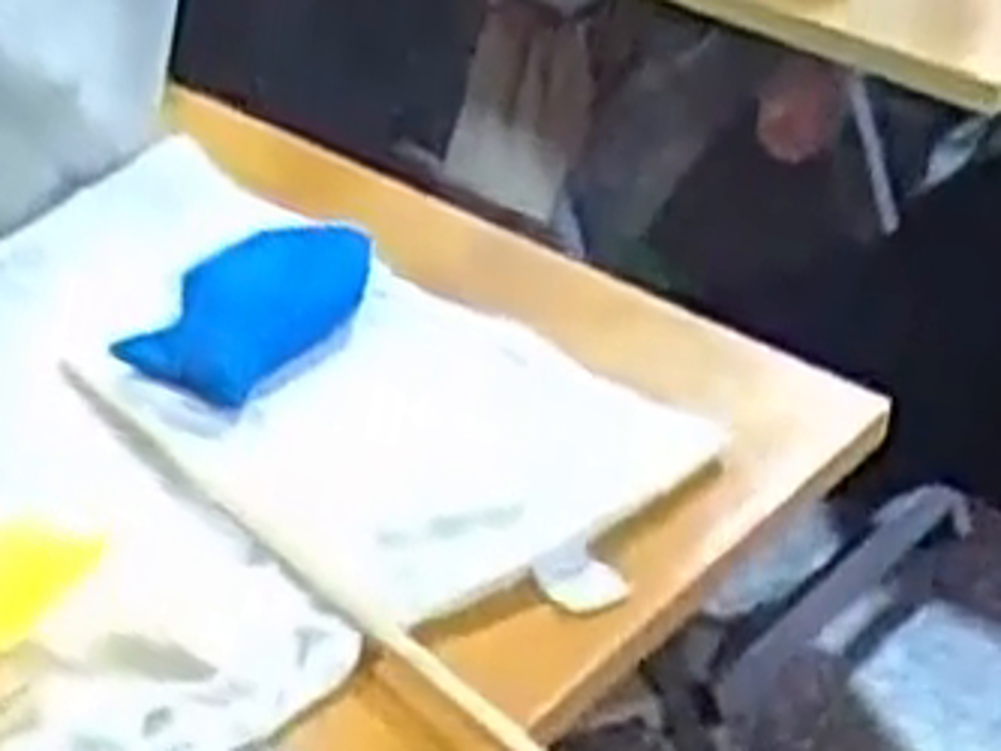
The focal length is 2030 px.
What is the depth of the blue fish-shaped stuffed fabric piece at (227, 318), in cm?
63.9
